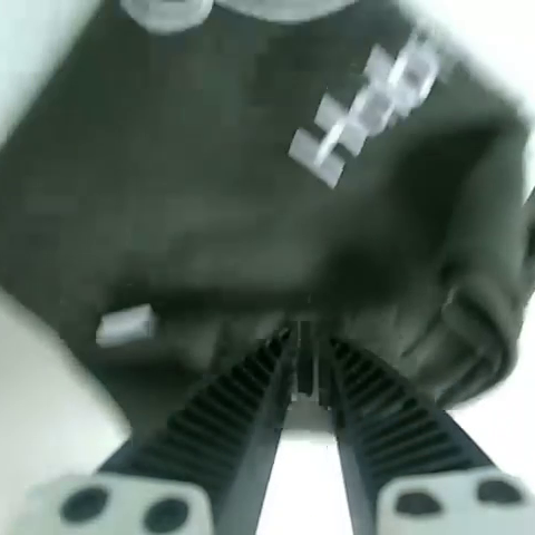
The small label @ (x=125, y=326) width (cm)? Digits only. 1.2
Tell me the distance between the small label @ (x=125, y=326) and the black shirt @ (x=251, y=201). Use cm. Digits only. 6.5
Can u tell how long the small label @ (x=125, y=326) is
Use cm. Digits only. 2.2
